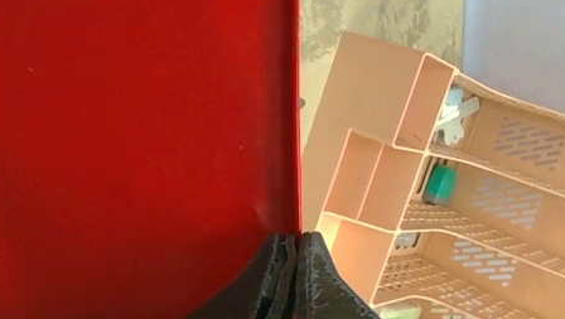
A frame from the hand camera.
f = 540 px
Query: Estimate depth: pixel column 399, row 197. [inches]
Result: Approx. 20.0 in
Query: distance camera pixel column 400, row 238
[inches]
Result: Approx. 27.6 in
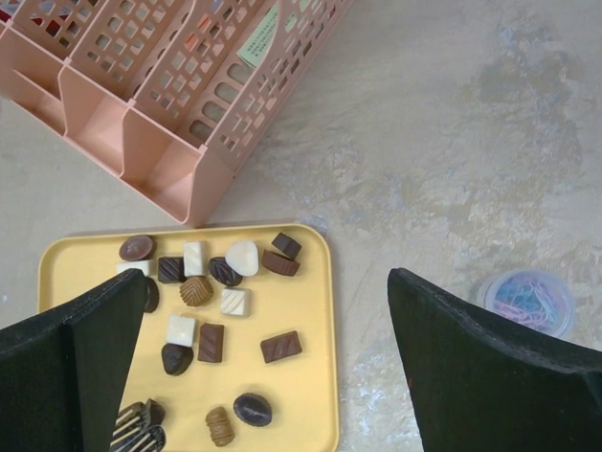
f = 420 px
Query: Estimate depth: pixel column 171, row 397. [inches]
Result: Approx. 15.5 in
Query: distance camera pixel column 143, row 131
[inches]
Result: Approx. 14.7 in
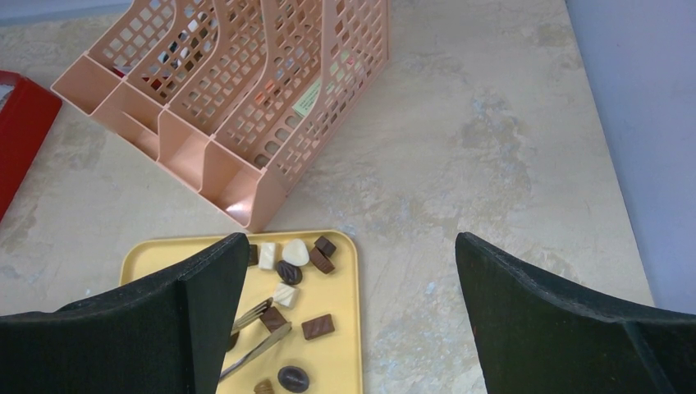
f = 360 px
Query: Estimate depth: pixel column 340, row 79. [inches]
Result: Approx. 16.8 in
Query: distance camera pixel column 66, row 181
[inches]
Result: Approx. 20.4 in
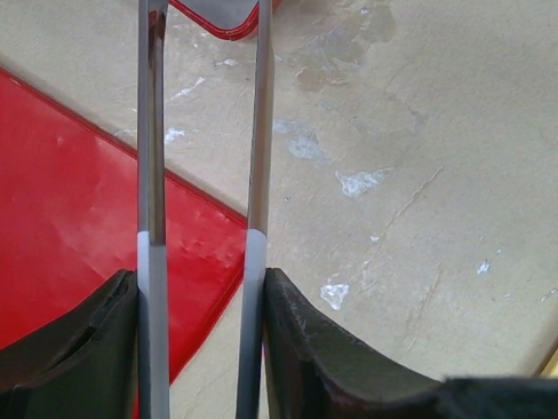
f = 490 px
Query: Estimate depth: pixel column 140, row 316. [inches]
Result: Approx. 4.9 in
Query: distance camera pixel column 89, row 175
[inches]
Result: Approx. 10.9 in
